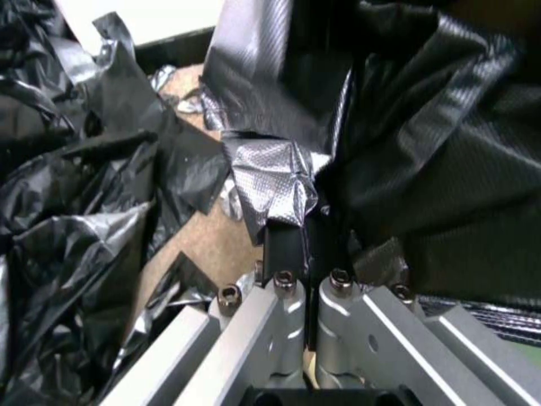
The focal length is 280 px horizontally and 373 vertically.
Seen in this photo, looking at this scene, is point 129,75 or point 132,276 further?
point 129,75

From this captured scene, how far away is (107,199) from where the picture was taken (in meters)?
0.369

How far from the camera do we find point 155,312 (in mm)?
277

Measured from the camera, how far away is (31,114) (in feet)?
1.196

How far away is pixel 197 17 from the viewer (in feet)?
1.673

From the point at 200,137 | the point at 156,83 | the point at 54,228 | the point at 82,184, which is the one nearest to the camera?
the point at 54,228

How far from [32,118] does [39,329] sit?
21.8 centimetres

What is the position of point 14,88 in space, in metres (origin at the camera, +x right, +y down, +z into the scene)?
(-0.361, -0.122, 0.385)

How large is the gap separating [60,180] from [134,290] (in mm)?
134

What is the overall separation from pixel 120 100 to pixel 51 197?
0.659ft

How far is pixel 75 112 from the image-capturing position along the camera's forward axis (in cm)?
46.1

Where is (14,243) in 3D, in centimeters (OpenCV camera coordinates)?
(-26.8, 3.2, 28.6)

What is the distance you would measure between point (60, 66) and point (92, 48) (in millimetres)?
90

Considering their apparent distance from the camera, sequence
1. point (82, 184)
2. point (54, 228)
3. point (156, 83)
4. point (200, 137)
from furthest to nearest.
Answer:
point (156, 83) → point (200, 137) → point (82, 184) → point (54, 228)

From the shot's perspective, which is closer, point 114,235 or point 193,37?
point 114,235

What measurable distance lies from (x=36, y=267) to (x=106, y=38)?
0.388 metres

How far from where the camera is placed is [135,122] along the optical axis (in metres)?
0.448

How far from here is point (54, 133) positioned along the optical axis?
38.7 centimetres

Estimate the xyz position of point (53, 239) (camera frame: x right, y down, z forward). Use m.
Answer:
(-0.232, 0.029, 0.292)

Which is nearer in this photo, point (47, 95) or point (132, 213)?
point (132, 213)

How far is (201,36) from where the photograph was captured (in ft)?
1.745

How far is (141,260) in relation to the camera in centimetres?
37.3
